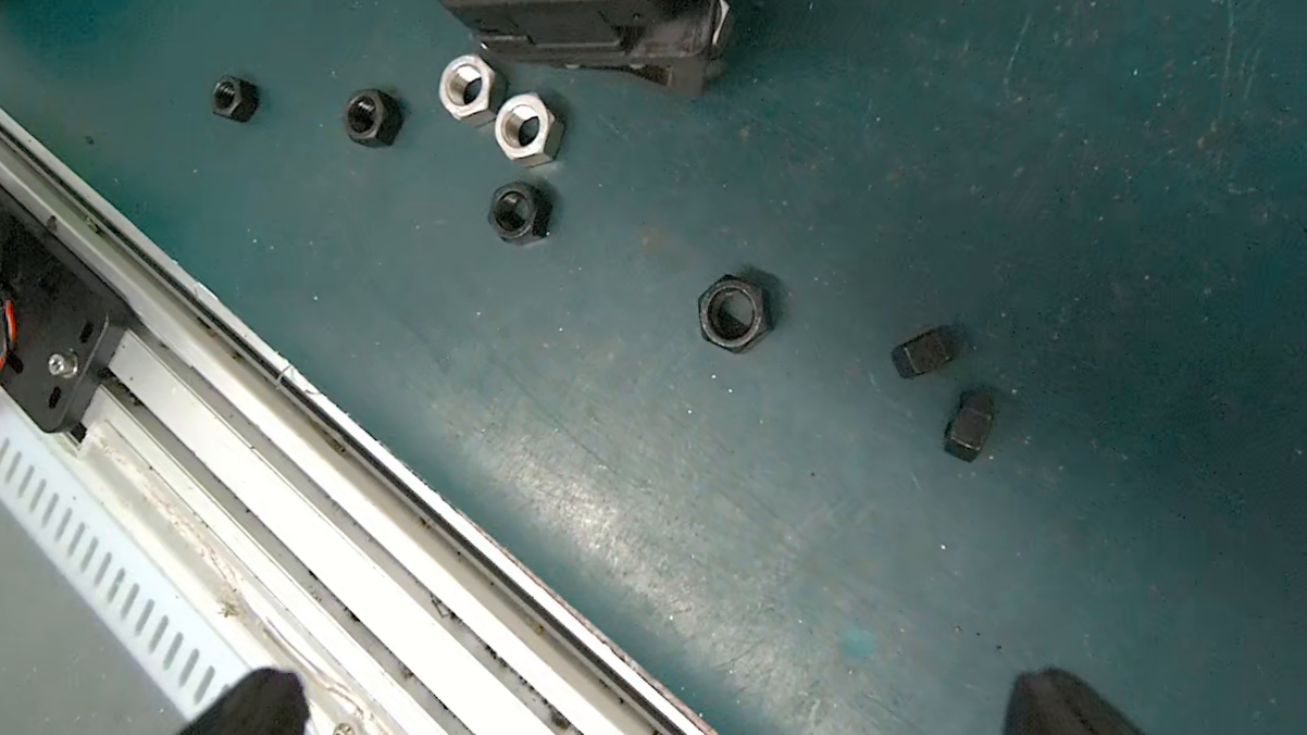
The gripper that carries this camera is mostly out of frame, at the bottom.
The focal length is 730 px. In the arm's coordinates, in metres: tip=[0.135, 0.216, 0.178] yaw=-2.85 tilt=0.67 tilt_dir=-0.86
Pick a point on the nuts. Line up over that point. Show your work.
Nuts: pixel (735, 312)
Going straight down, the gripper lands at: (791, 529)
Offset right in the picture ≈ -0.019 m
Offset up in the picture ≈ 0.070 m
Picture right, in the arm's axes = (cos(yaw), sin(yaw)) = (cos(-2.85), sin(-2.85)) = (-0.958, -0.287)
Picture up, in the arm's axes = (-sin(yaw), cos(yaw)) = (0.287, -0.958)
Move = offset right × picture right + offset up × picture up = -0.019 × (-0.958, -0.287) + 0.070 × (0.287, -0.958) = (0.038, -0.062) m
New position = tip + move = (0.135, 0.216) + (0.038, -0.062) = (0.173, 0.154) m
Length of the move = √(0.038² + (-0.062)²) = 0.073 m
Lined up already (within 0.02 m)? 0.073 ≥ 0.02, so no
